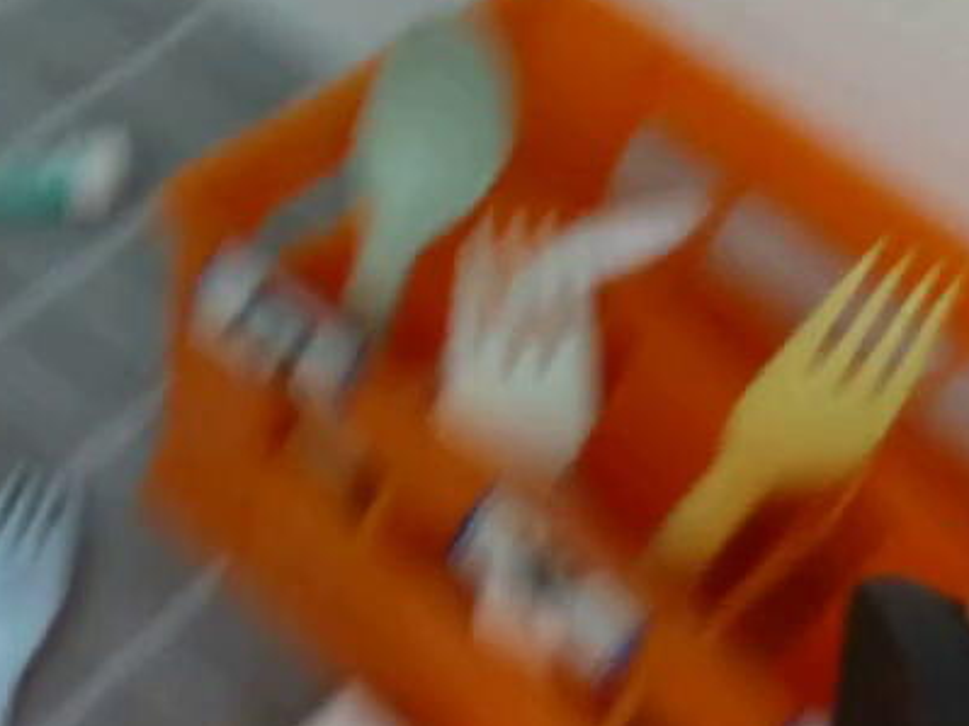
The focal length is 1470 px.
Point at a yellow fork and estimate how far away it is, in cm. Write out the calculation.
Pixel: (814, 413)
Edge pixels: (753, 380), (864, 463)
Apparent size = √((864 - 753)² + (463 - 380)²) = 139 px
Real size ≈ 2.6 cm
Distance = focal length × real size / apparent size = 1470 × 2.6 / 139 = 27.5 cm
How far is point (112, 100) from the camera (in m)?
0.47
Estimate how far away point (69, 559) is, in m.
0.37
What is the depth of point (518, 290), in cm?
26.9
